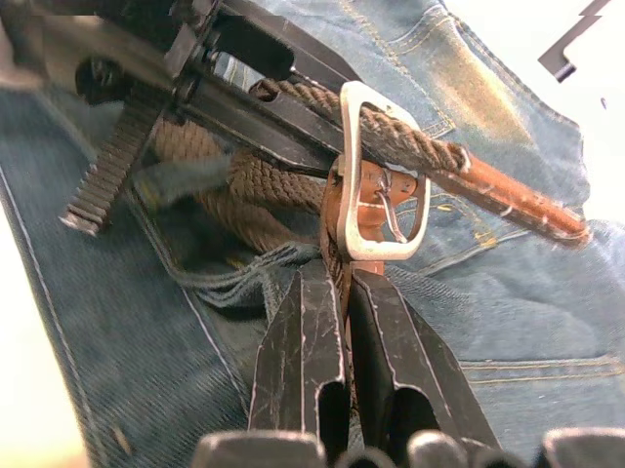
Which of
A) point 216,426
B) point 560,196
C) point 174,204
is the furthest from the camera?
point 560,196

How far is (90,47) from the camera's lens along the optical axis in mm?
85

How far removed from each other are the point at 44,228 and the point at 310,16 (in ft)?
0.738

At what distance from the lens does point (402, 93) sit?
27.3 centimetres

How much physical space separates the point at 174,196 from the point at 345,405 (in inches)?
4.00

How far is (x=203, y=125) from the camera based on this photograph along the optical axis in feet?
0.334

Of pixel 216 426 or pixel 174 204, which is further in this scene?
pixel 174 204

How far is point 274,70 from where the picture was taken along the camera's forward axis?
10.7 centimetres

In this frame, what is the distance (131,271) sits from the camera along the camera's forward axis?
0.410 feet

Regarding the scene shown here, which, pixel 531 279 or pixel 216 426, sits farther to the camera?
pixel 531 279

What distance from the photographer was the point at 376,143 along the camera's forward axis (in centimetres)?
9.4

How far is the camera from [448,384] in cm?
6.2

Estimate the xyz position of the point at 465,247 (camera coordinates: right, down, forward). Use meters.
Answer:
(0.081, 0.006, 0.205)

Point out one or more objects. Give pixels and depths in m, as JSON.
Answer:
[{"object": "buckle", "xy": [382, 175], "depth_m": 0.100}]

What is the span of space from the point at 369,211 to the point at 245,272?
49 millimetres

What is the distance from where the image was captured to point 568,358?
0.201 metres

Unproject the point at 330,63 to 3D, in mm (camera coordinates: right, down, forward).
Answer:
(5, -50, 111)

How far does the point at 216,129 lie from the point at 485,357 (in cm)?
15.3
